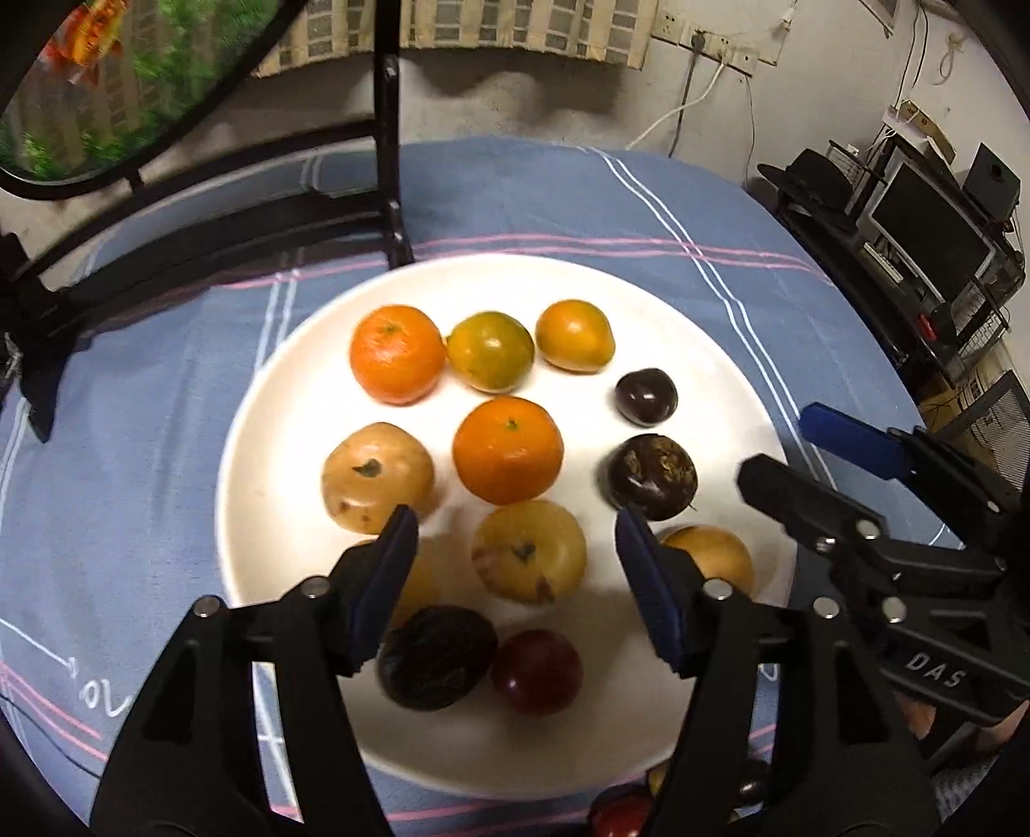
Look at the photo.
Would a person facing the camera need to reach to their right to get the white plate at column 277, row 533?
yes
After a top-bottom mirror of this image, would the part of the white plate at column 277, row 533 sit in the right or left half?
left
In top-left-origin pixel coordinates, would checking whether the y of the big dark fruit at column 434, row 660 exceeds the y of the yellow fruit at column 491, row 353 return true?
yes
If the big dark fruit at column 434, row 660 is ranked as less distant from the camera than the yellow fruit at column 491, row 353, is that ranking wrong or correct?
correct
